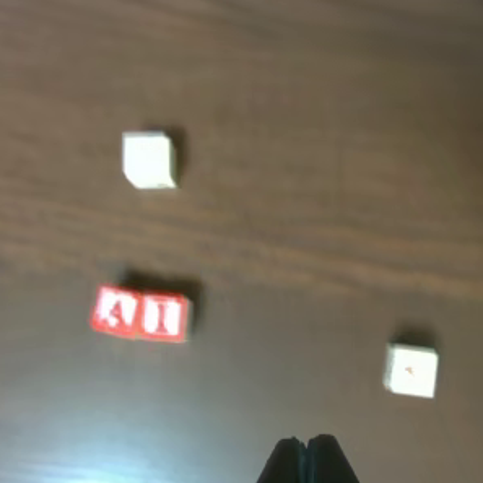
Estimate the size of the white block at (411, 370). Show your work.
True span ≈ 3.5 cm
Endpoints: (386, 367), (436, 374)
Span in pixels = √((436 - 386)² + (374 - 367)²) = 50 px
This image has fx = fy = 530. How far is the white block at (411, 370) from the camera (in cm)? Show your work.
Distance from the camera = focal length × true span / span in pixels = 530 × 3.5 / 50 = 37.1 cm
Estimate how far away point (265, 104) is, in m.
0.413
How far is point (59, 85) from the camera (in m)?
0.407
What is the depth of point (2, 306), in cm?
38.9
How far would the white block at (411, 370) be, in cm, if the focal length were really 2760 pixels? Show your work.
Distance from the camera = focal length × true span / span in pixels = 2760 × 3.5 / 50 = 193.2 cm
